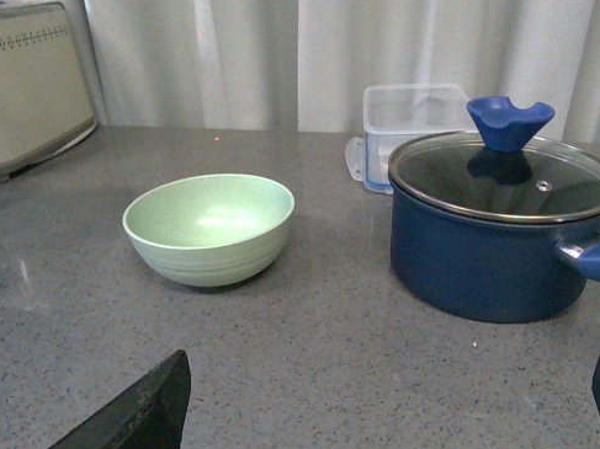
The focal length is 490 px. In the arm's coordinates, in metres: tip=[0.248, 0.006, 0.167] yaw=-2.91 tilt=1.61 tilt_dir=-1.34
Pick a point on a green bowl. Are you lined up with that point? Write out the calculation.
Green bowl: pixel (208, 230)
Spot straight below the gripper: below the picture
Error right in the picture ≈ -0.132 m
Error up in the picture ≈ 0.320 m
Picture right, in the arm's axes = (cos(yaw), sin(yaw)) = (cos(-2.91), sin(-2.91)) = (-0.973, -0.230)
Picture up, in the arm's axes = (-sin(yaw), cos(yaw)) = (0.230, -0.973)
Move = error right × picture right + error up × picture up = -0.132 × (-0.973, -0.230) + 0.320 × (0.230, -0.973) = (0.202, -0.281) m
New position = tip + move = (0.248, 0.006) + (0.202, -0.281) = (0.450, -0.275) m
Distance to move = √(0.202² + (-0.281)²) = 0.346 m
Lined up (within 0.02 m)? 0.346 ≥ 0.02, so no
